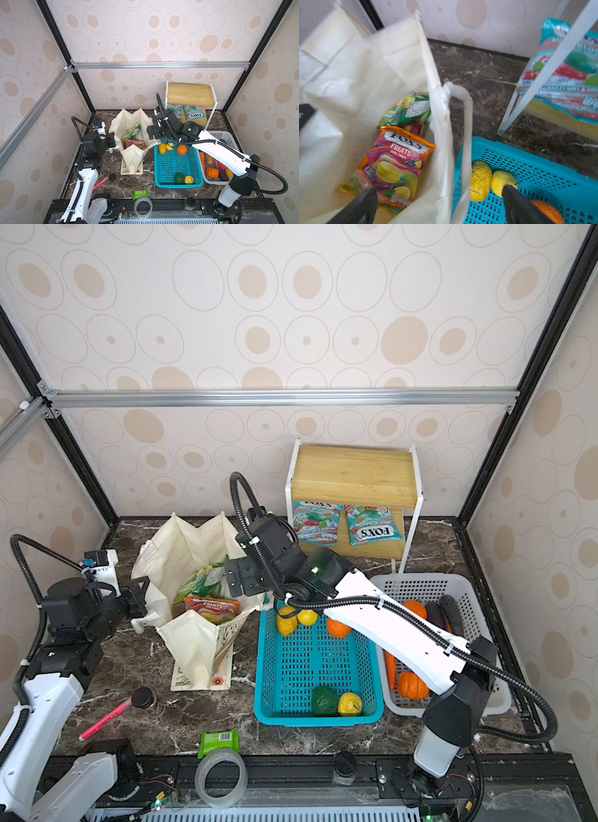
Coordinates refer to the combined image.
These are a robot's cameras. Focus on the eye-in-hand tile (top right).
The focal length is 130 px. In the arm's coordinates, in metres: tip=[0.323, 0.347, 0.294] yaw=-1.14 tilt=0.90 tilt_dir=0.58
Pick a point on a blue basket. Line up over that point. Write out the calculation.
Blue basket: pixel (558, 170)
Where the gripper would land: (458, 183)
Gap right in the picture ≈ 0.185 m
Gap up in the picture ≈ 0.021 m
Picture right, in the arm's axes = (cos(yaw), sin(yaw)) = (cos(-1.14), sin(-1.14)) = (0.418, -0.909)
Picture up, in the arm's axes = (-sin(yaw), cos(yaw)) = (0.909, 0.418)
Move = gap right · picture right + gap up · picture up = 0.185 · (0.418, -0.909) + 0.021 · (0.909, 0.418) = (0.096, -0.159) m
Goal = tip + move = (0.323, 0.347) + (0.096, -0.159) = (0.419, 0.188) m
Distance to move = √(0.096² + (-0.159)²) = 0.186 m
Lined up to begin with (within 0.02 m)? 0.186 ≥ 0.02, so no
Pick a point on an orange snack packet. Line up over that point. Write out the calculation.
Orange snack packet: pixel (398, 162)
Where the gripper would land: (458, 183)
Gap right in the picture ≈ -0.108 m
Gap up in the picture ≈ 0.039 m
Picture right, in the arm's axes = (cos(yaw), sin(yaw)) = (cos(-1.14), sin(-1.14)) = (0.418, -0.909)
Picture up, in the arm's axes = (-sin(yaw), cos(yaw)) = (0.909, 0.418)
Move = gap right · picture right + gap up · picture up = -0.108 · (0.418, -0.909) + 0.039 · (0.909, 0.418) = (-0.010, 0.114) m
Goal = tip + move = (0.323, 0.347) + (-0.010, 0.114) = (0.313, 0.461) m
Distance to move = √((-0.010)² + 0.114²) = 0.114 m
Lined up to begin with (within 0.02 m)? 0.114 ≥ 0.02, so no
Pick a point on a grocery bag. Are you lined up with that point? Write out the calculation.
Grocery bag: pixel (336, 86)
Where the gripper would land: (458, 183)
Gap right in the picture ≈ -0.194 m
Gap up in the picture ≈ 0.152 m
Picture right, in the arm's axes = (cos(yaw), sin(yaw)) = (cos(-1.14), sin(-1.14)) = (0.418, -0.909)
Picture up, in the arm's axes = (-sin(yaw), cos(yaw)) = (0.909, 0.418)
Move = gap right · picture right + gap up · picture up = -0.194 · (0.418, -0.909) + 0.152 · (0.909, 0.418) = (0.057, 0.240) m
Goal = tip + move = (0.323, 0.347) + (0.057, 0.240) = (0.380, 0.587) m
Distance to move = √(0.057² + 0.240²) = 0.247 m
Lined up (within 0.02 m)? 0.247 ≥ 0.02, so no
